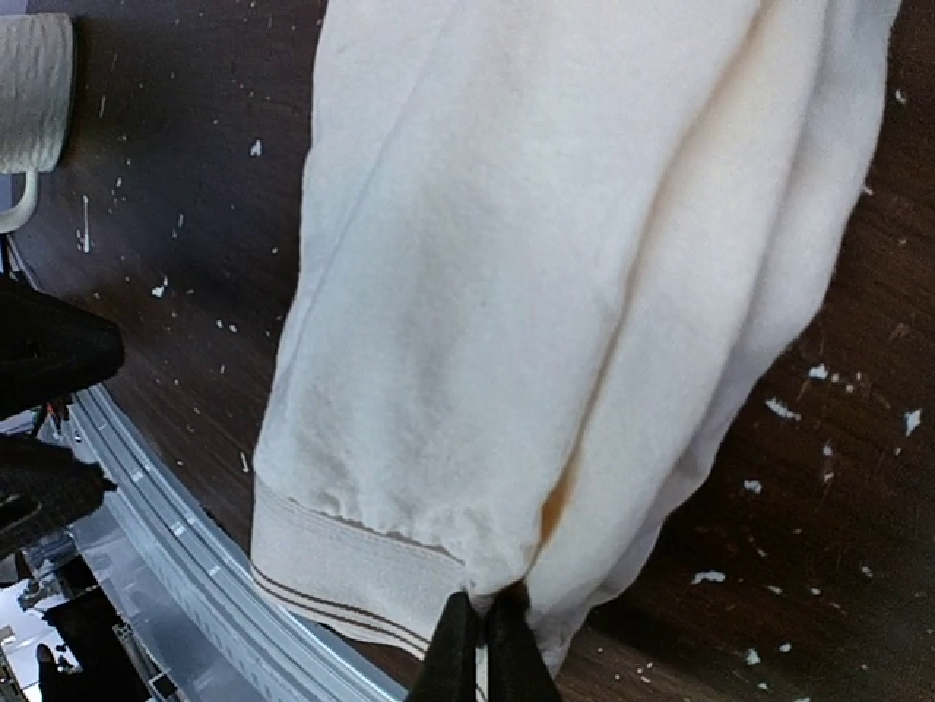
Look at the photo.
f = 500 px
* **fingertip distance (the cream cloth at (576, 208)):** 3.2 inches.
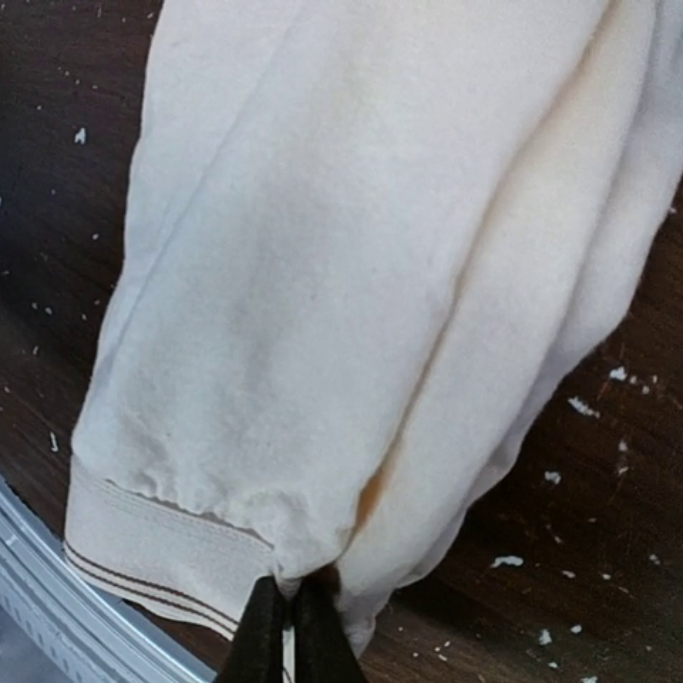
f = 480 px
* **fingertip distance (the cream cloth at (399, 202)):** 3.2 inches.
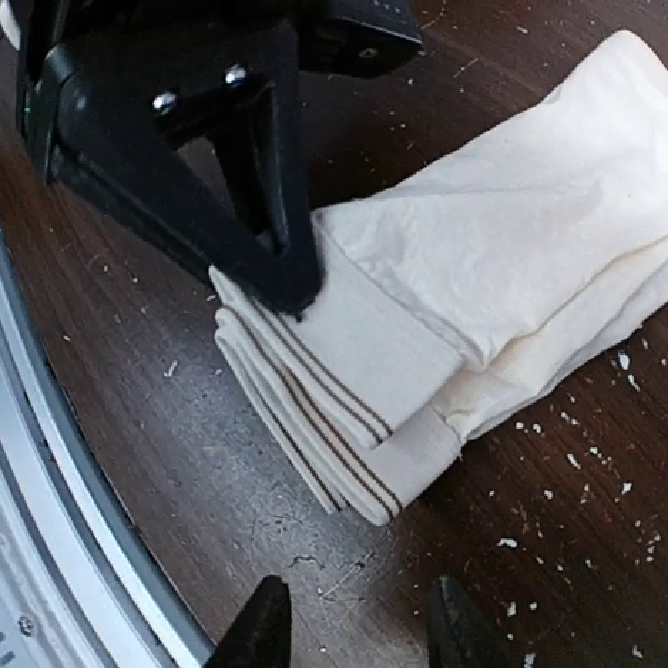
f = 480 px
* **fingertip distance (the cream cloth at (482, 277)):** 3.9 inches.
